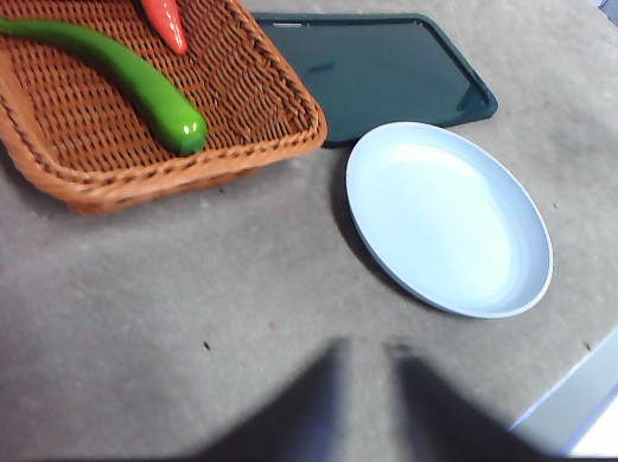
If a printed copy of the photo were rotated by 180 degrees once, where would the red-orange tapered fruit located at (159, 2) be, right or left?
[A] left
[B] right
B
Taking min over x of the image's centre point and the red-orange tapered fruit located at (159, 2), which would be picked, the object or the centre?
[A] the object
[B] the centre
A
